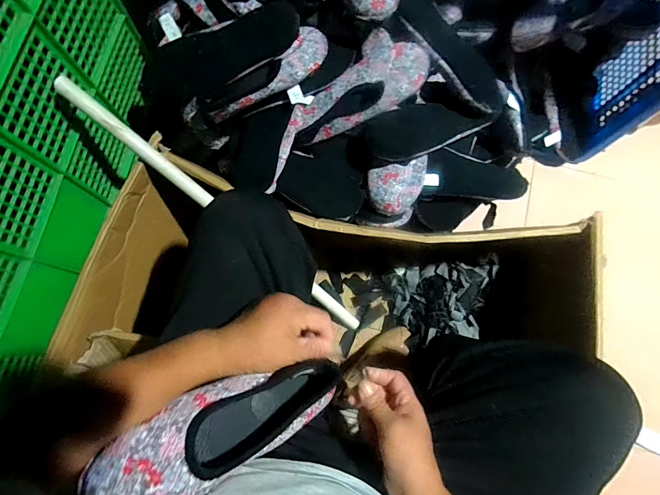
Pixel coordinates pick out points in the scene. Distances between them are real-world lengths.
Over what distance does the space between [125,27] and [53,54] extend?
18.6cm

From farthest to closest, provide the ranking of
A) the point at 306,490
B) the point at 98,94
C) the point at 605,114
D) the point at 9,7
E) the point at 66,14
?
the point at 605,114, the point at 98,94, the point at 66,14, the point at 9,7, the point at 306,490

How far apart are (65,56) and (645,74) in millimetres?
1075

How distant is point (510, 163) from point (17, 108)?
844 millimetres

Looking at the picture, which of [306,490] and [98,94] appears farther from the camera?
[98,94]

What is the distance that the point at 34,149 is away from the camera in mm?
508

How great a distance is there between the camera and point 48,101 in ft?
1.699

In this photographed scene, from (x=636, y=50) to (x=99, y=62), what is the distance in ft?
3.499

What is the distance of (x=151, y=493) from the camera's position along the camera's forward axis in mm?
280

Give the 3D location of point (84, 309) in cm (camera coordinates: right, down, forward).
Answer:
(-37.4, 9.5, 53.3)

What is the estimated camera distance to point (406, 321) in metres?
0.774

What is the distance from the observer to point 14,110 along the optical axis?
46.9 centimetres

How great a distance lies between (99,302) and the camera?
1.832 ft

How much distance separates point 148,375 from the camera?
1.030 ft

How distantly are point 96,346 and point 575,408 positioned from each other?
2.145ft

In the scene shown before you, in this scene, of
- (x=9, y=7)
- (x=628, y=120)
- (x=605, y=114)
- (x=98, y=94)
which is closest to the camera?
(x=9, y=7)

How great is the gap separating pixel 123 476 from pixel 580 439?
1.550 feet

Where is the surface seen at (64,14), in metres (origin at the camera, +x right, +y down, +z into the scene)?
(-0.386, -0.338, 0.521)

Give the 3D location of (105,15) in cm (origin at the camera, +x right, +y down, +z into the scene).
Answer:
(-37.4, -38.6, 59.9)

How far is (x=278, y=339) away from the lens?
347mm

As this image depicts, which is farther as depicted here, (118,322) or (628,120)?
(628,120)

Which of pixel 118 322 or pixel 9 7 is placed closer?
pixel 9 7

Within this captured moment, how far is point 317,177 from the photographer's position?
2.381 feet
